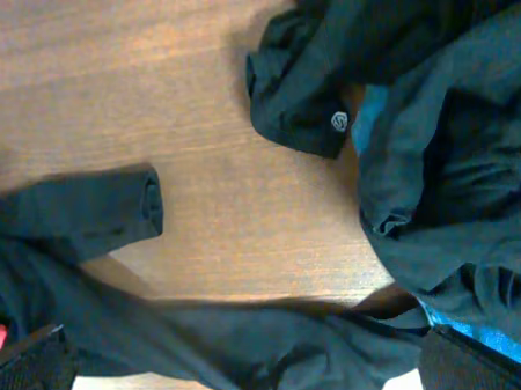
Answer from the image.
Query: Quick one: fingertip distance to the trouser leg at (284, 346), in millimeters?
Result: 290
